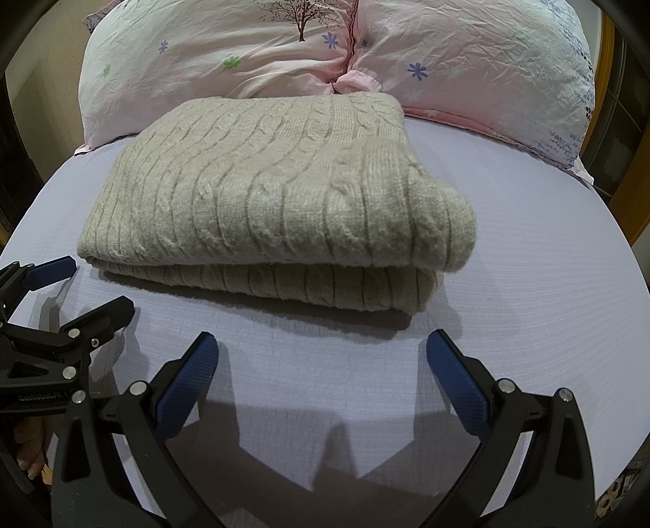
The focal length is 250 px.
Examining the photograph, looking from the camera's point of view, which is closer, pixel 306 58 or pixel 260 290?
pixel 260 290

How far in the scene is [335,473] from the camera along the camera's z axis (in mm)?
80

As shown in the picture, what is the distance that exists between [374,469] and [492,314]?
10.8 cm

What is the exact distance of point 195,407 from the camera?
0.094 meters

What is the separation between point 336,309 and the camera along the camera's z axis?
12.7cm

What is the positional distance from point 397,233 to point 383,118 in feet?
0.368

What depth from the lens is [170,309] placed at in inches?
4.89

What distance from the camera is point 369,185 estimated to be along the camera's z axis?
7.1 centimetres

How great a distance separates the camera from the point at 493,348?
0.111 metres

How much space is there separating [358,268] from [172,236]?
0.082 m

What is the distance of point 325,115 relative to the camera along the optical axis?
147 mm

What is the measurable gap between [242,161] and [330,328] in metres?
0.089

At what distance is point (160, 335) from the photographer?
0.375 ft

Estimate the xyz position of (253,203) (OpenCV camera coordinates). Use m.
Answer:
(-0.024, -0.020, 0.079)

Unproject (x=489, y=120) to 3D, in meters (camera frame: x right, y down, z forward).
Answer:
(0.239, -0.210, 0.260)

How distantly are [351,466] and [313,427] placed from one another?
0.026 m

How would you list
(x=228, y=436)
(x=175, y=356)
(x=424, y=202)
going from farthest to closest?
1. (x=175, y=356)
2. (x=228, y=436)
3. (x=424, y=202)

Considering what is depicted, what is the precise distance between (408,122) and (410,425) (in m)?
0.322

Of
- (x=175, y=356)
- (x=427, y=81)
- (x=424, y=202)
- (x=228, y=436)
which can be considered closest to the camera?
(x=424, y=202)

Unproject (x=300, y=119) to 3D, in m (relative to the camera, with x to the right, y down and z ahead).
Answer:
(-0.016, -0.094, 0.143)

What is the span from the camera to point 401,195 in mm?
67

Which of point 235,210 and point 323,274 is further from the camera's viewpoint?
point 323,274

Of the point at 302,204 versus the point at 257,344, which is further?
the point at 257,344
